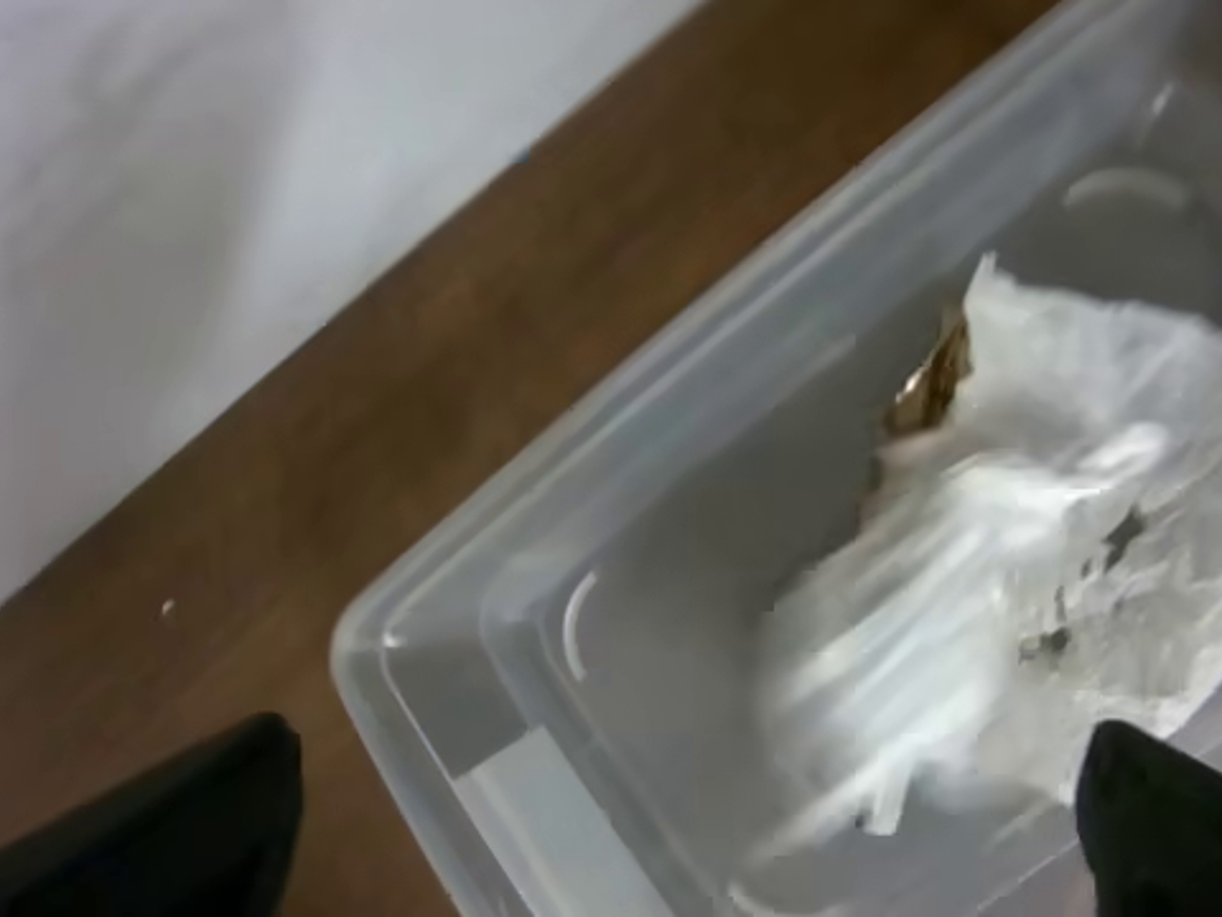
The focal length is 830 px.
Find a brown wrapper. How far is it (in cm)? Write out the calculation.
Location: (927, 383)
Edges: (902, 436), (966, 329)
Size in the image = √((966 − 902)² + (436 − 329)²) = 125 px
Physical size ≈ 4.1 cm
Depth = focal length × physical size ÷ size in the image = 830 × 4.1 ÷ 125 = 27.2 cm
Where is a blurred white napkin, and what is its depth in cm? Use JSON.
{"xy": [1075, 599], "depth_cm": 24.5}
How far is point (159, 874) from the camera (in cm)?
7.1
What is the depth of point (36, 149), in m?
0.214
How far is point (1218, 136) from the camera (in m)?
0.290
